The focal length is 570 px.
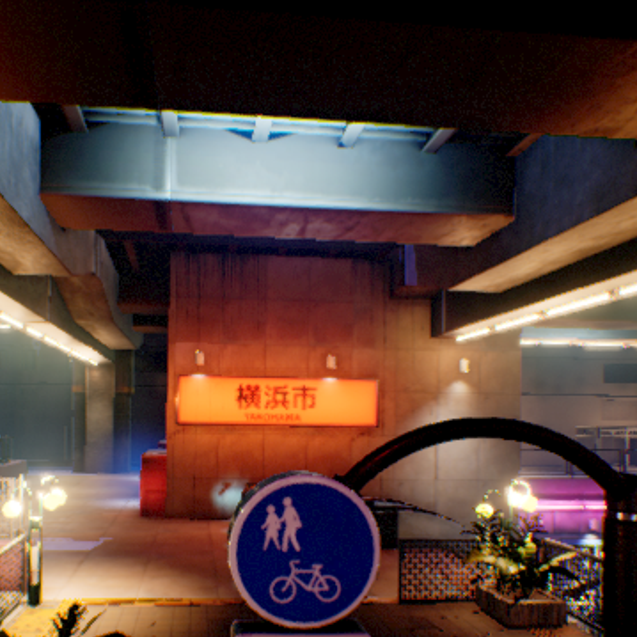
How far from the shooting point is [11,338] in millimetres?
41968

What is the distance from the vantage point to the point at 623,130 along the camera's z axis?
31.0ft

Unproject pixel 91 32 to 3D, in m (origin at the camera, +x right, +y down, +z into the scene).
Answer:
(-2.57, -3.13, 6.64)

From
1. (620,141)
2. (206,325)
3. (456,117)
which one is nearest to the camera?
(456,117)

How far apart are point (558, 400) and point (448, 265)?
37422 millimetres

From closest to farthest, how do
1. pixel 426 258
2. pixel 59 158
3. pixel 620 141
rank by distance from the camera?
pixel 620 141
pixel 59 158
pixel 426 258

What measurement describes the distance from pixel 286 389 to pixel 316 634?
670 inches

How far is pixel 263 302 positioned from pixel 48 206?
8.79 m

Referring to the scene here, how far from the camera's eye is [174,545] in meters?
13.6

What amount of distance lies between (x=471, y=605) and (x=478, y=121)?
8.10 metres

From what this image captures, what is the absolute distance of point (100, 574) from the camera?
10822mm

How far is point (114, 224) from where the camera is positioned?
1274 centimetres

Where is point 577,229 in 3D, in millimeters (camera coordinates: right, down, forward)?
(4479, -1446, 11144)

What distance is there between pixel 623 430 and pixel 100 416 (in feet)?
139

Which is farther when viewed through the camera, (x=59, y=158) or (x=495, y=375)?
(x=495, y=375)

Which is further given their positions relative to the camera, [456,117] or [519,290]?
[519,290]

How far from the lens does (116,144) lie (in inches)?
450

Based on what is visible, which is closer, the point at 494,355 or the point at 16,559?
the point at 16,559

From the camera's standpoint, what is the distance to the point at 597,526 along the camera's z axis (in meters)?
24.8

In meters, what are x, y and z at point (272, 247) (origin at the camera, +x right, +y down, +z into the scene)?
(-1.67, -2.29, 19.88)

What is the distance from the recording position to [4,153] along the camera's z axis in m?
8.93

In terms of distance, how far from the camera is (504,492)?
2010 centimetres

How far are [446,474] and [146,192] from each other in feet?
45.6
